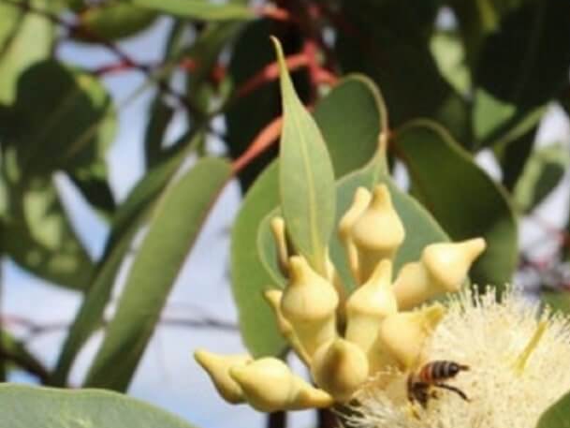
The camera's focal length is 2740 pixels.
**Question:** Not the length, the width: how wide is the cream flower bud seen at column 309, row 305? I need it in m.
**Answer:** 0.010 m

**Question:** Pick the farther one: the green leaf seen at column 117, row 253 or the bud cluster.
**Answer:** the green leaf

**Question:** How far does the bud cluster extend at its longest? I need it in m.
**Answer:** 0.054 m

